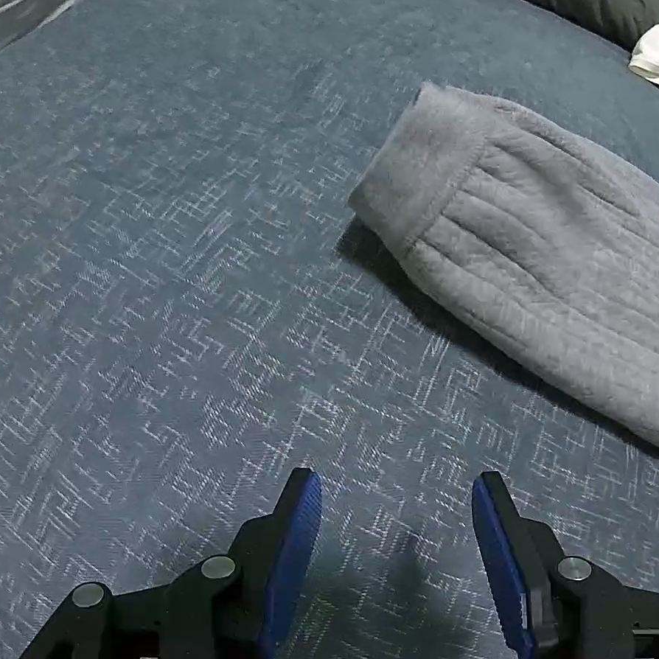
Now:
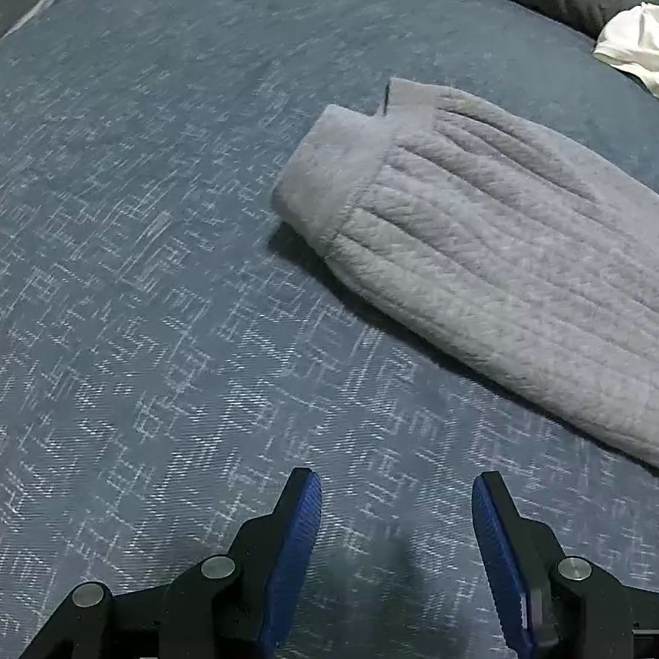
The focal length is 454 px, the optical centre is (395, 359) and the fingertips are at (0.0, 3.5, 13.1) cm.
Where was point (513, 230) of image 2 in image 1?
[573, 244]
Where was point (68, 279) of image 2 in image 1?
[124, 275]
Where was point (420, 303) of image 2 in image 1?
[495, 314]
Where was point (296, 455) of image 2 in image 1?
[369, 463]
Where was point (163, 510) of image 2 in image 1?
[232, 518]
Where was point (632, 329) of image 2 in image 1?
out of view
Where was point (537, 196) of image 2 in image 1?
[589, 211]
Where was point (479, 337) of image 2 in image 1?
[547, 349]
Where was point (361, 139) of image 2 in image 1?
[448, 143]
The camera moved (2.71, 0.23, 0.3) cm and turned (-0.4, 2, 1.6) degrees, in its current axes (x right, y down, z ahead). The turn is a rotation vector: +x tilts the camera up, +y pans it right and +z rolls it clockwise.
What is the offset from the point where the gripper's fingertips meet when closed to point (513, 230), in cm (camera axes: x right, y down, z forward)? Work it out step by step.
In image 1: (573, 244)
Lens distortion: too large to triangulate
Estimated depth ≈ 27.0 cm
Right of the camera ≈ 7.4 cm
Down from the camera ≈ -8.1 cm
From the fingertips = (right, down, depth) − fingertips = (7.4, -8.1, 27.0) − (0.0, 3.5, 13.1) = (7.4, -11.6, 13.9) cm
If I closed now, would that point be between the fingertips? no
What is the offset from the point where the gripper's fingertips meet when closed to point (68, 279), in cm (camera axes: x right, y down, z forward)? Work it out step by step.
In image 1: (124, 275)
Lens distortion: too large to triangulate
Estimated depth ≈ 19.6 cm
Right of the camera ≈ -17.7 cm
Down from the camera ≈ -4.4 cm
From the fingertips = (right, down, depth) − fingertips = (-17.7, -4.4, 19.6) − (0.0, 3.5, 13.1) = (-17.7, -7.9, 6.5) cm
If I closed now, would that point be between the fingertips? no
